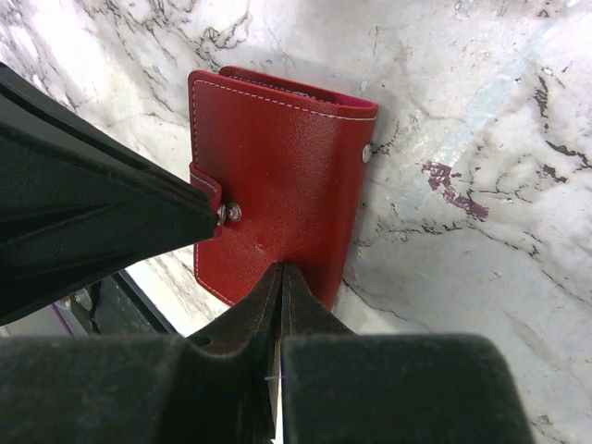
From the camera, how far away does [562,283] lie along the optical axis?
0.350 feet

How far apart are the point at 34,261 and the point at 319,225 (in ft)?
0.301

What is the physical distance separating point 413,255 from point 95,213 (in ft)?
0.353

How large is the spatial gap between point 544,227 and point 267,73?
0.112 m

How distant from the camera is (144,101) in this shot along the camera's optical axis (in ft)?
0.663

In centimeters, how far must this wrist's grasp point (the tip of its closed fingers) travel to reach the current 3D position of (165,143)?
10.9

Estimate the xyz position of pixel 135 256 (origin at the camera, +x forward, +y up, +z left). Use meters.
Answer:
(0.125, -0.011, 0.057)

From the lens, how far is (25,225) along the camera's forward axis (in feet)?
0.324

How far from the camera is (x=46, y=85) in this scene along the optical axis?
0.271 m

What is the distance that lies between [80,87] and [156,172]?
171 millimetres

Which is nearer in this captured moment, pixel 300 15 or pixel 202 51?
pixel 300 15

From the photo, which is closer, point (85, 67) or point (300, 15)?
point (300, 15)

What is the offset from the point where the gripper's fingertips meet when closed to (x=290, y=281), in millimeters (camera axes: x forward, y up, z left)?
(-30, 1, -3)

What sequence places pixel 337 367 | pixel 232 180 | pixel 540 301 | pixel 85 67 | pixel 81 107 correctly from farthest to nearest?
pixel 81 107
pixel 85 67
pixel 232 180
pixel 540 301
pixel 337 367

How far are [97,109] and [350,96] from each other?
0.191 m

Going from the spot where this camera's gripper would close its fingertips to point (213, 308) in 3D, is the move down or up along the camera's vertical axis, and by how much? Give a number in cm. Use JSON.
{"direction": "down", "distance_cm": 3.3}

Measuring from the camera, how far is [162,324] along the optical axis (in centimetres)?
29.8

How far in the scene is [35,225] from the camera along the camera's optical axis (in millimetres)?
100

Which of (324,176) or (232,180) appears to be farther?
(232,180)

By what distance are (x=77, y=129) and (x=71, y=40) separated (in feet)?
0.571

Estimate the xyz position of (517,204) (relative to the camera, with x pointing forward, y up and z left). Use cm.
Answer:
(10.7, 0.6, -6.5)

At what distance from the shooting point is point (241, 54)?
0.151m

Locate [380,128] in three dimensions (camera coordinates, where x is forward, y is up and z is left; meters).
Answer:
(0.125, 0.033, -0.028)

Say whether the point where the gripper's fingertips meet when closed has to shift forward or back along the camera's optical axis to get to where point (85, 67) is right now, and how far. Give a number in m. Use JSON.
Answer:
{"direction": "forward", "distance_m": 0.079}

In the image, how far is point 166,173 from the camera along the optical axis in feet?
0.415

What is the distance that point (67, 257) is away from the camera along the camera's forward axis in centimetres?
11.3

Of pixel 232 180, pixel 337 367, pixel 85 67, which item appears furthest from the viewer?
pixel 85 67
